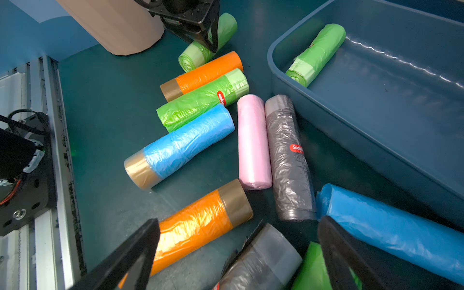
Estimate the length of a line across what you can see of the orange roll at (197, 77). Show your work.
Real span ≈ 14.9 cm
Opposite edges: (162, 92), (240, 60)
Apparent span = √((240 − 162)² + (92 − 60)²) = 84 px
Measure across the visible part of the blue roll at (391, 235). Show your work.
Real span ≈ 4.1 cm
Opposite edges: (385, 251), (403, 211)
Apparent span = √((403 − 385)² + (251 − 211)²) = 44 px
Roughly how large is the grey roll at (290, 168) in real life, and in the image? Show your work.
Real span ≈ 15.7 cm
Opposite edges: (279, 94), (298, 220)
Apparent span = √((298 − 279)² + (220 − 94)²) = 127 px
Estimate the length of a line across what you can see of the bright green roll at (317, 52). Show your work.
Real span ≈ 4.1 cm
Opposite edges: (309, 46), (327, 61)
Apparent span = √((327 − 309)² + (61 − 46)²) = 23 px
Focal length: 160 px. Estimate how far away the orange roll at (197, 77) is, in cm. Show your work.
Distance from the camera = focal length × real span ÷ apparent span = 160 × 14.9 ÷ 84 = 28.4 cm
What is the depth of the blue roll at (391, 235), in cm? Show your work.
Distance from the camera = focal length × real span ÷ apparent span = 160 × 4.1 ÷ 44 = 14.9 cm
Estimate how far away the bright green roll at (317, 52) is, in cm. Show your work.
Distance from the camera = focal length × real span ÷ apparent span = 160 × 4.1 ÷ 23 = 28.5 cm
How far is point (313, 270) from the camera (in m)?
0.152
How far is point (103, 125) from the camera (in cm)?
30.7
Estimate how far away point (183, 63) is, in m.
0.306
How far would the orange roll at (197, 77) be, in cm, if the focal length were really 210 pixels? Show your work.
Distance from the camera = focal length × real span ÷ apparent span = 210 × 14.9 ÷ 84 = 37.2 cm
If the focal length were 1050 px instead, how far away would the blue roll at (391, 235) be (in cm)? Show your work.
Distance from the camera = focal length × real span ÷ apparent span = 1050 × 4.1 ÷ 44 = 97.8 cm
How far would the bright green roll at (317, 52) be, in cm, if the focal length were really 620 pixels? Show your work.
Distance from the camera = focal length × real span ÷ apparent span = 620 × 4.1 ÷ 23 = 110.5 cm
